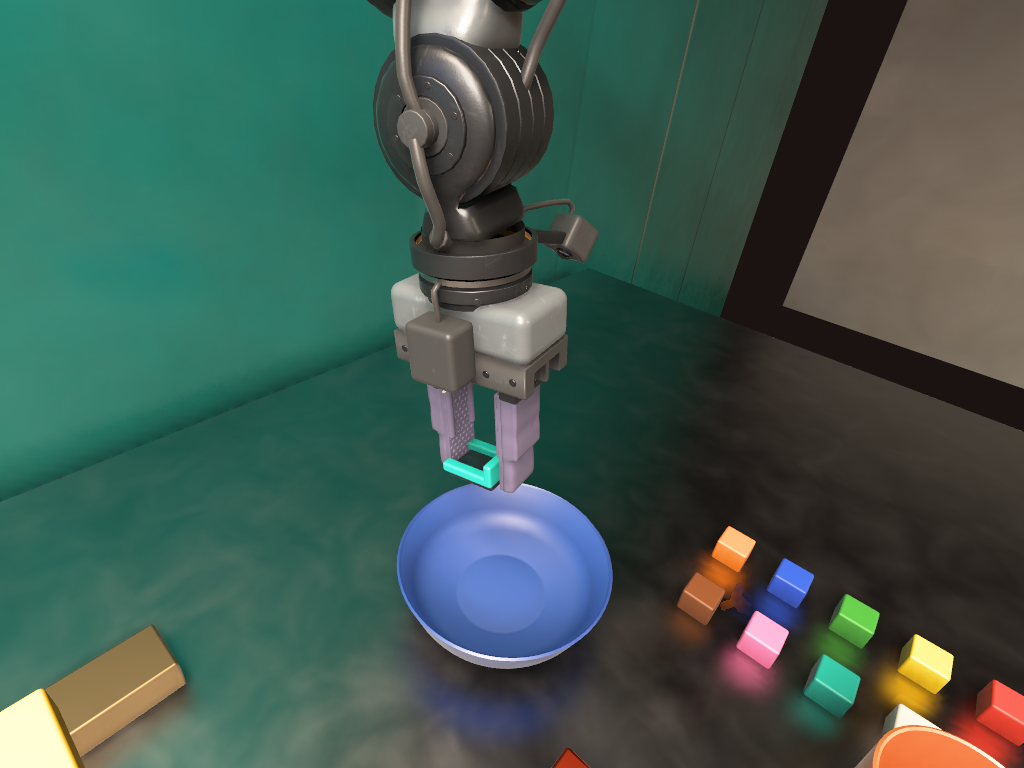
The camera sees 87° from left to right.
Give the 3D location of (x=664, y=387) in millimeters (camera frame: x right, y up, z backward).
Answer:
(204, -5, -717)

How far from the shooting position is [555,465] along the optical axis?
0.566 meters

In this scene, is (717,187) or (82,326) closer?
(82,326)

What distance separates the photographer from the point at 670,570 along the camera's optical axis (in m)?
0.466

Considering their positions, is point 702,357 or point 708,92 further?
point 708,92

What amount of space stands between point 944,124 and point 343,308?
3.336 meters

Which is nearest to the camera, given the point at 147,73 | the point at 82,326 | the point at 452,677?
the point at 452,677

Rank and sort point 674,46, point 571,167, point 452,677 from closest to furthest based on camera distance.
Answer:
point 452,677
point 571,167
point 674,46

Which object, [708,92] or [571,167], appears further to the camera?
[708,92]

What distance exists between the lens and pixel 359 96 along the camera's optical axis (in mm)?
582

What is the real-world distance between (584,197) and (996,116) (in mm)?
2832

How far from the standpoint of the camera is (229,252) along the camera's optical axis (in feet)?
1.796

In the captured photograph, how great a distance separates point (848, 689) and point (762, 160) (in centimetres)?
168.9

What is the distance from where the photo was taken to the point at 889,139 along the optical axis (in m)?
2.845

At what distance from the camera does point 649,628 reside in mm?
418

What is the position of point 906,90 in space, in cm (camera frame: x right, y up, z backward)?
(201.2, 149.7, -273.1)

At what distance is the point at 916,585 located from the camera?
478 mm

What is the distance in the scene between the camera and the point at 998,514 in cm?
56.8

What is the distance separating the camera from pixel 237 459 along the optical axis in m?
0.528

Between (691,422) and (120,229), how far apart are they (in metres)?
0.619

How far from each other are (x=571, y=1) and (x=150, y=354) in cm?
71.9

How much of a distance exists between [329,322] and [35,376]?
29.0 centimetres

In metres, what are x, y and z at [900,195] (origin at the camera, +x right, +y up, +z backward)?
(2.105, 1.021, -2.901)
